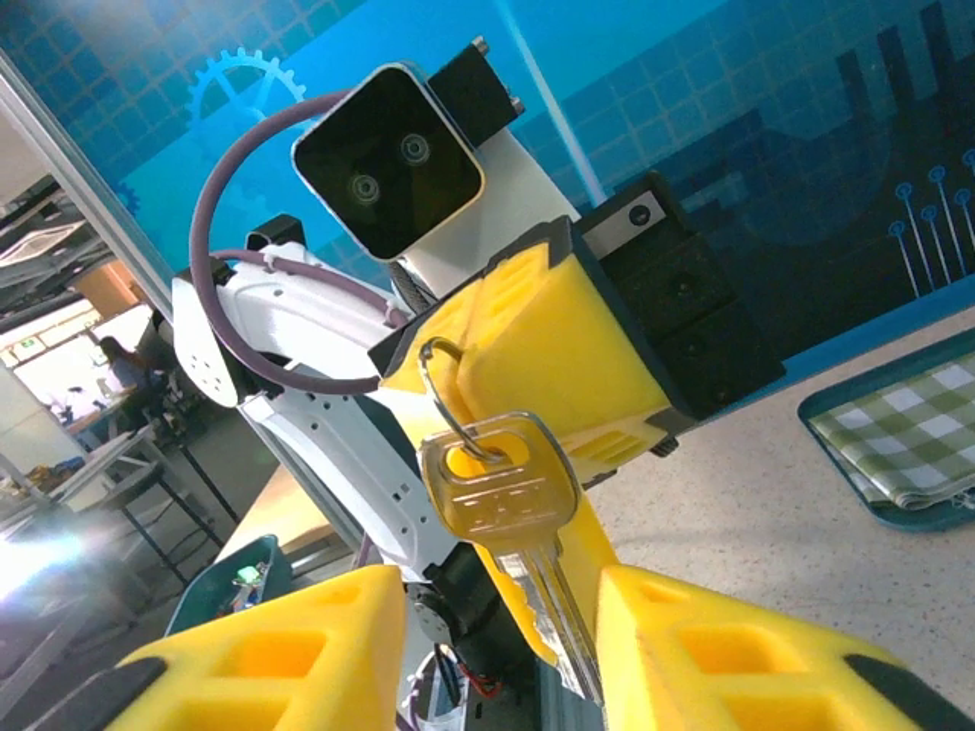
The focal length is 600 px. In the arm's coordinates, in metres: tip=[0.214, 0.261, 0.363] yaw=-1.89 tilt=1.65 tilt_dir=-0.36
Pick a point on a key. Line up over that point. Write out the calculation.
Key: at (509, 509)
Where the gripper would land: (498, 593)
Error right in the picture ≈ 0.008 m
Error up in the picture ≈ 0.004 m
Picture right, in the arm's axes = (cos(yaw), sin(yaw)) = (cos(-1.89), sin(-1.89)) = (-0.314, -0.949)
Picture up, in the arm's axes = (-sin(yaw), cos(yaw)) = (0.949, -0.314)
Move = error right × picture right + error up × picture up = 0.008 × (-0.314, -0.949) + 0.004 × (0.949, -0.314) = (0.001, -0.009) m
Goal = tip + move = (0.214, 0.261) + (0.001, -0.009) = (0.215, 0.252) m
Distance to move = √(0.001² + (-0.009)²) = 0.009 m
Already lined up (within 0.02 m)? 0.009 < 0.02, so yes
